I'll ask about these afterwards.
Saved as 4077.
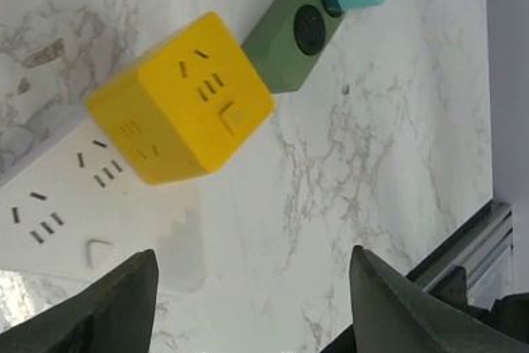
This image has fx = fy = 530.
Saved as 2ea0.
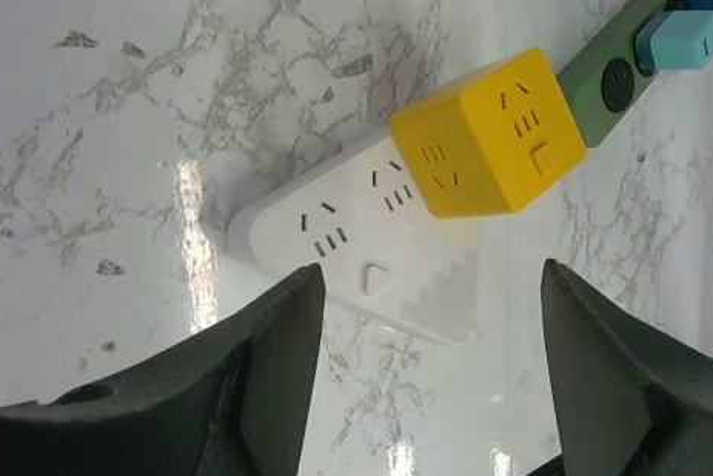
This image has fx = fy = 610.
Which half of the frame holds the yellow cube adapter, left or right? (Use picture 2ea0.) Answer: right
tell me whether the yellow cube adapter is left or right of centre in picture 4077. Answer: left
